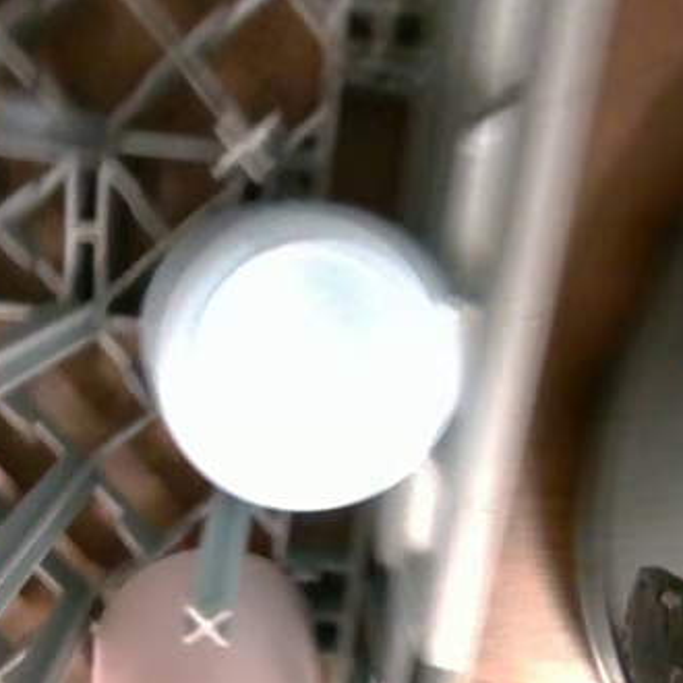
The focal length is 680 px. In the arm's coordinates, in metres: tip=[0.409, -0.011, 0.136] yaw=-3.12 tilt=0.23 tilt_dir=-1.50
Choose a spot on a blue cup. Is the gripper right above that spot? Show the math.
Blue cup: at (301, 354)
Where the gripper would land: (303, 501)
Error right in the picture ≈ -0.001 m
Error up in the picture ≈ 0.029 m
Picture right, in the arm's axes = (cos(yaw), sin(yaw)) = (cos(-3.12), sin(-3.12)) = (-1.000, -0.022)
Picture up, in the arm's axes = (-sin(yaw), cos(yaw)) = (0.022, -1.000)
Move = error right × picture right + error up × picture up = -0.001 × (-1.000, -0.022) + 0.029 × (0.022, -1.000) = (0.002, -0.029) m
Target = tip + move = (0.409, -0.011) + (0.002, -0.029) = (0.411, -0.040) m
Distance to move = √(0.002² + (-0.029)²) = 0.029 m
Lined up (within 0.02 m)? 0.029 ≥ 0.02, so no
